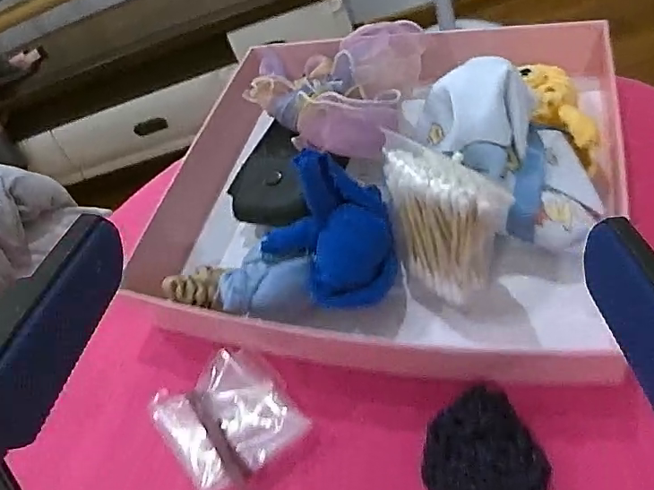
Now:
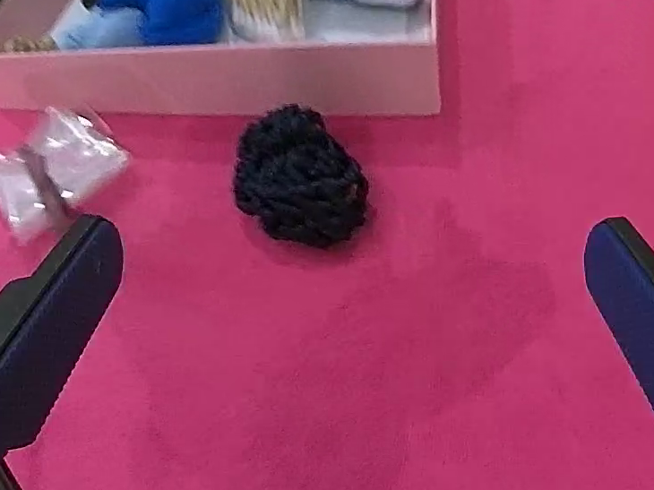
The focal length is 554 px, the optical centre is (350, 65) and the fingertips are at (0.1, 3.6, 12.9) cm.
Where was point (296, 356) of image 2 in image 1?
out of view
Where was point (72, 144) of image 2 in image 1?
[248, 401]
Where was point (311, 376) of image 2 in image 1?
out of view
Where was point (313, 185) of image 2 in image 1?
[501, 480]
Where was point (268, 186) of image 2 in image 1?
[458, 479]
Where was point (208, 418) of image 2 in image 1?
out of view
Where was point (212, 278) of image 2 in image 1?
out of view
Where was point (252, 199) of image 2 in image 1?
[440, 485]
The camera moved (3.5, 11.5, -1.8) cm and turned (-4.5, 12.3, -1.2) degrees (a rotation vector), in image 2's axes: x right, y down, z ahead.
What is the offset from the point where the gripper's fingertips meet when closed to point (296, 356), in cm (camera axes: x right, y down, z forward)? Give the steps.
In image 1: out of view, so can't triangulate
Depth by eye ≈ 18.8 cm
Right of the camera ≈ -2.1 cm
Down from the camera ≈ 11.0 cm
Offset = (right, down, depth) − fingertips = (-2.1, 11.0, 18.8) − (0.1, 3.6, 12.9) = (-2.2, 7.4, 5.9) cm
Is that point where the fingertips would close? no
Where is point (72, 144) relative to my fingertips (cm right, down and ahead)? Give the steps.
In image 1: (248, 401)
Lens distortion: too large to triangulate
Depth by eye ≈ 25.5 cm
Right of the camera ≈ -14.2 cm
Down from the camera ≈ 4.0 cm
Offset = (right, down, depth) − fingertips = (-14.2, 4.0, 25.5) − (0.1, 3.6, 12.9) = (-14.3, 0.4, 12.6) cm
Is that point where the fingertips would close? no
